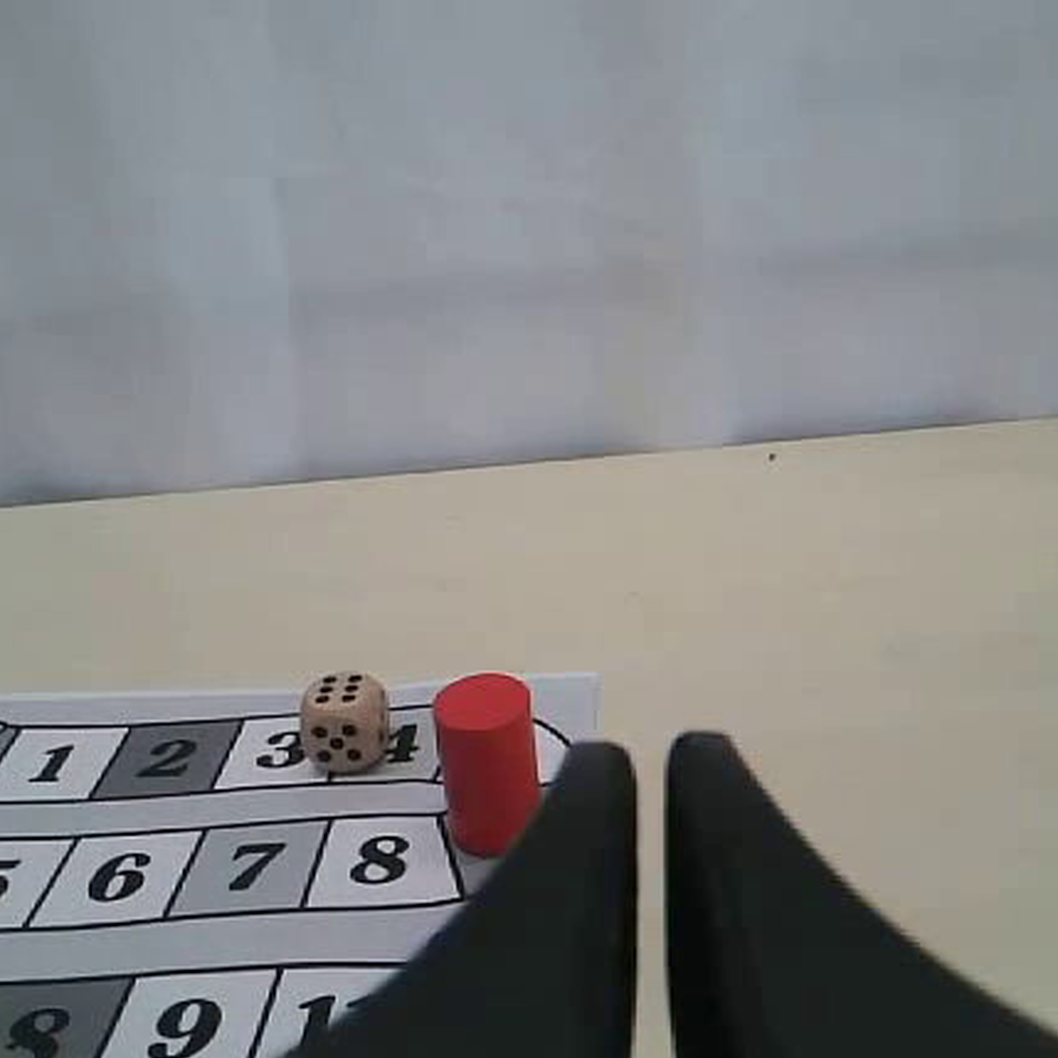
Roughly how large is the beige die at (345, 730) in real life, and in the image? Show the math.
Physical span ≈ 3.9 cm
Edges: (345, 672), (345, 773)
Apparent span = 773 − 672 = 101 px
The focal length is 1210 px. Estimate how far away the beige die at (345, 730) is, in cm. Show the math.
Depth = focal length × physical span ÷ apparent span = 1210 × 3.9 ÷ 101 = 46.7 cm
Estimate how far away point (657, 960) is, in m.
0.390
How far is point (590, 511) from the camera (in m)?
0.663
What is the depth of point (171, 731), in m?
0.507
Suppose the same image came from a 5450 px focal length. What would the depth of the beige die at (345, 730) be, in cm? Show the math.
Depth = focal length × physical span ÷ apparent span = 5450 × 3.9 ÷ 101 = 210.4 cm
